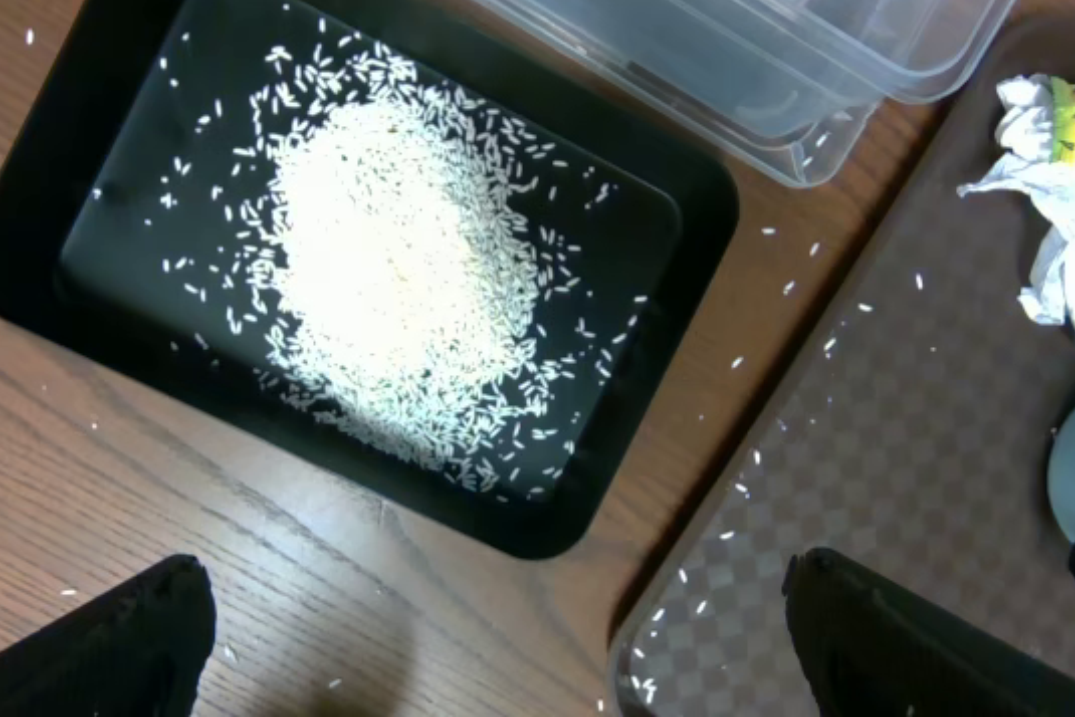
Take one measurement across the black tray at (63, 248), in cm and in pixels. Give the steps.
Physical size ≈ 27.9 cm
Edges: (49, 82), (664, 370)
Size in the image = √((664 - 49)² + (370 - 82)²) = 679 px
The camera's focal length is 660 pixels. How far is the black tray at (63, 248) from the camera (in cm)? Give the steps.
Depth = focal length × physical size / size in the image = 660 × 27.9 / 679 = 27.1 cm
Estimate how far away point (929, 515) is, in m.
0.32
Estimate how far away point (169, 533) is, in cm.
29.9
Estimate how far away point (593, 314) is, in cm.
30.7
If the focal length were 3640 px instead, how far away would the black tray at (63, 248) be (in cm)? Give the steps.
Depth = focal length × physical size / size in the image = 3640 × 27.9 / 679 = 149.6 cm
